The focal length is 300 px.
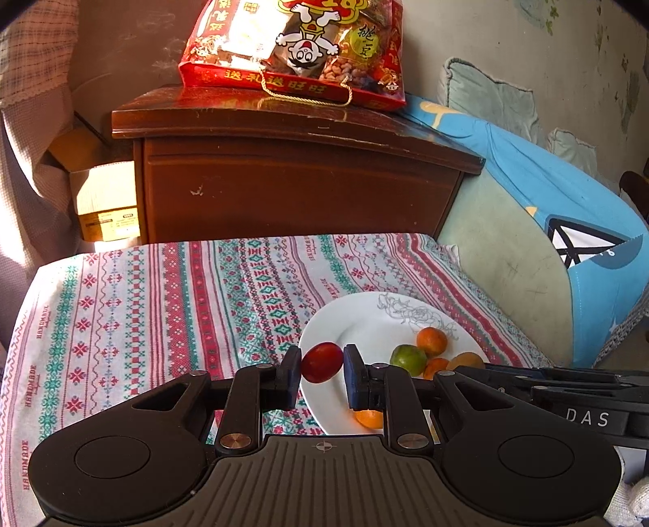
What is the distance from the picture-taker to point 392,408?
0.075 metres

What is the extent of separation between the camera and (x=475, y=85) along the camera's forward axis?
1.761 feet

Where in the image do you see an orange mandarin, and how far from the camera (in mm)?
(432, 341), 274 mm

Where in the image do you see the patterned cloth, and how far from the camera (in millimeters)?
(162, 308), 262 millimeters

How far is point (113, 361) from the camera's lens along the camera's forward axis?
0.204 m

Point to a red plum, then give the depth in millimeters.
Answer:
(321, 362), 138 millimeters

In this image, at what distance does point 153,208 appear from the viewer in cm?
30.2

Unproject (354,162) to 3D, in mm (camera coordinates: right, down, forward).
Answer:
(35, -144, 351)

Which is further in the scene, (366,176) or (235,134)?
(366,176)

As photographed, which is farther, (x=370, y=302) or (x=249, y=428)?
(x=370, y=302)

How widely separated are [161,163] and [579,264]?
19.47 inches

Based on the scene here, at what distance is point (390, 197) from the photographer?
1.338ft

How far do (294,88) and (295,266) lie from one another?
1.097ft

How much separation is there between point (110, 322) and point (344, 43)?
1.708ft

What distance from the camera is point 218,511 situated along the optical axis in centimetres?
3.9

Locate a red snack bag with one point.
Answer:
(296, 49)

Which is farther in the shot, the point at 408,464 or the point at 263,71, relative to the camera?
the point at 263,71

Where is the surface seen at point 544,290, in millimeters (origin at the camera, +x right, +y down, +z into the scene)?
(290, 13, 325)

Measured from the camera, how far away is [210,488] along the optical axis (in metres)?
0.045

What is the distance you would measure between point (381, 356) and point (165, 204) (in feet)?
0.933

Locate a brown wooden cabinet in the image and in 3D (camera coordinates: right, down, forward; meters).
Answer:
(300, 178), at (-0.030, -0.120, 0.344)

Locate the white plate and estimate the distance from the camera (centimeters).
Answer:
(365, 320), 30.7 centimeters

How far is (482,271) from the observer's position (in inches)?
16.75
